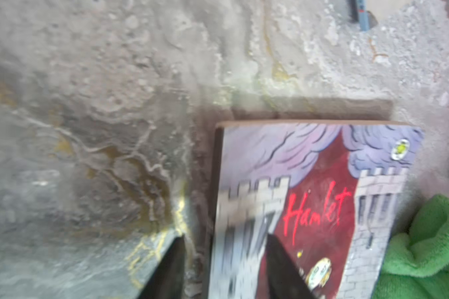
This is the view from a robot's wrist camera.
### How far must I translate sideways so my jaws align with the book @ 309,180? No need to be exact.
right: 0.04 m

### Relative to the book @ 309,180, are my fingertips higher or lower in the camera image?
lower

